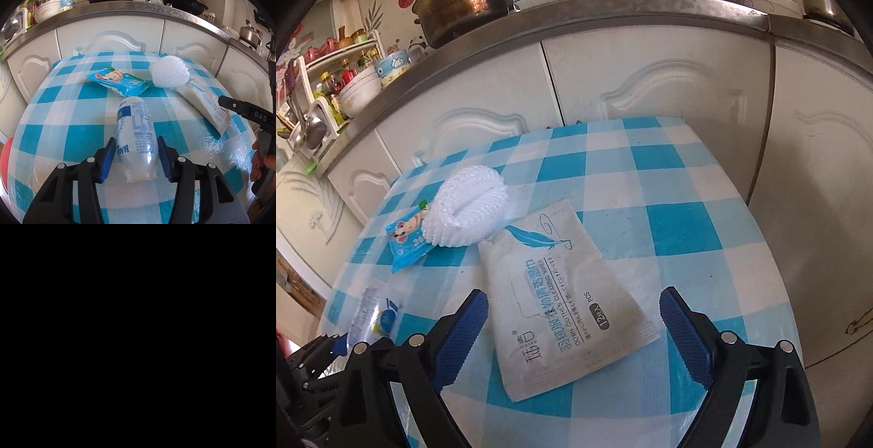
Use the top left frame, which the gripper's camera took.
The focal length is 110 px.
Input: Where along the depth axis is the blue snack wrapper at [118, 83], counting from the camera?
Output: 18.0 centimeters
Input: Grasp planning: width of the empty white plastic bottle at [136, 130]?
Output: 3.9 centimeters
Input: How far is the blue-checked table at [51, 138] to the blue snack wrapper at [118, 83]?
Output: 14.6 centimeters
